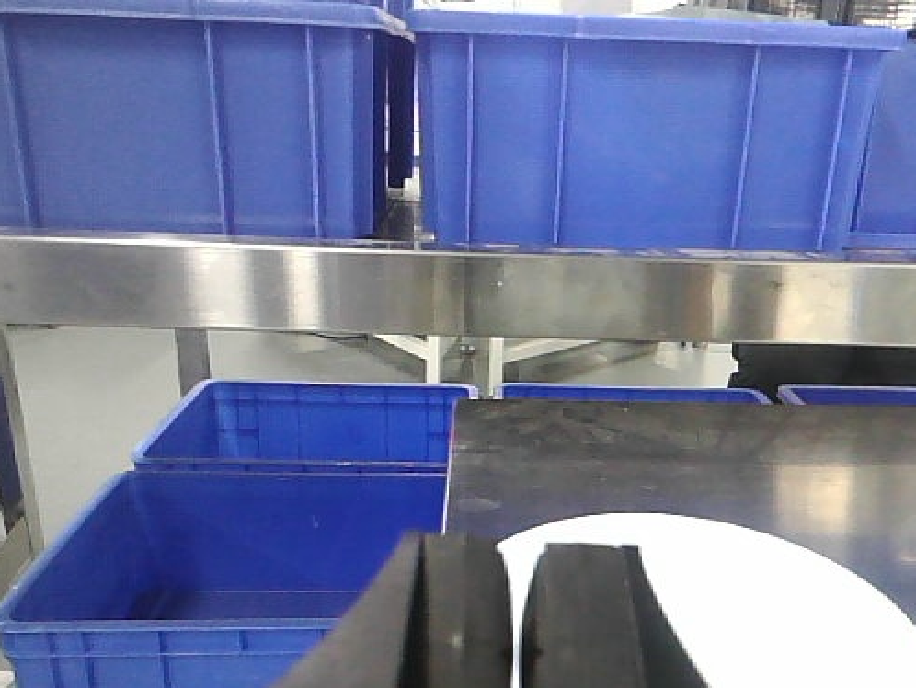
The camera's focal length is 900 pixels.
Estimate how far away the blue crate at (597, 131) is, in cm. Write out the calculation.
Real size: about 31.2 cm
Edges: (422, 126), (863, 139)
Size in the image = sqrt((863 - 422)^2 + (139 - 126)^2) = 441 px
Depth = focal length * real size / size in the image = 900 * 31.2 / 441 = 63.7 cm
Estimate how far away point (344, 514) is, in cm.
122.8
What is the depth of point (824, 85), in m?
0.632
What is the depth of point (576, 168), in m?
0.649
